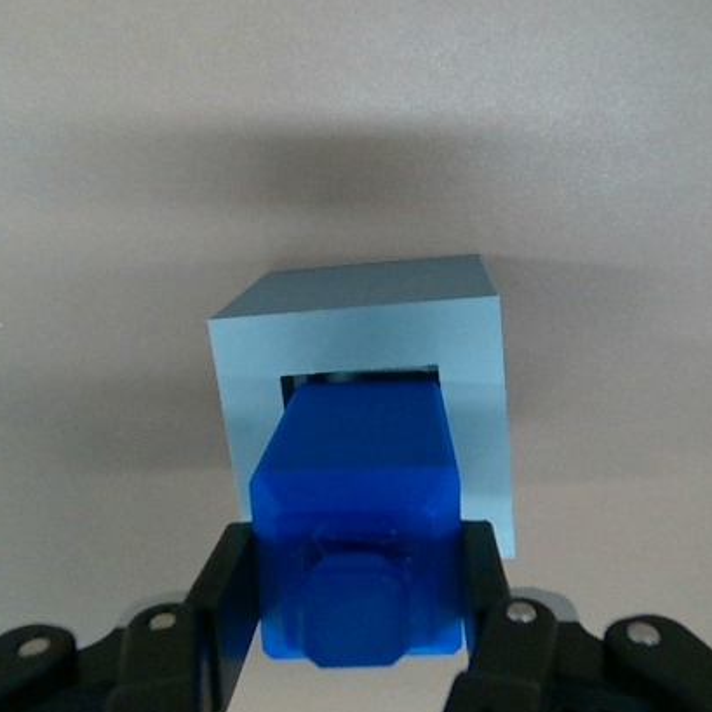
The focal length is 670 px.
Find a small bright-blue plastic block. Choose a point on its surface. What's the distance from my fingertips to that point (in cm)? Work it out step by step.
Where the fingertips would meet: at (364, 538), depth: about 15.5 cm
Small bright-blue plastic block: at (357, 479), depth: about 14.4 cm
Ahead = object depth - fingertip depth = 14.4 - 15.5 = -1.1 cm
Right of the fingertips: about -0.1 cm
Down from the fingertips: about -1.6 cm
Distance = sqrt(ahead^2 + right^2 + down^2) = sqrt((-1.1)^2 + (-0.1)^2 + (-1.6)^2) = 1.9 cm
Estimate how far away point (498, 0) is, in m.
0.255
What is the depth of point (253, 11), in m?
0.259
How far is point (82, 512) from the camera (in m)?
0.310
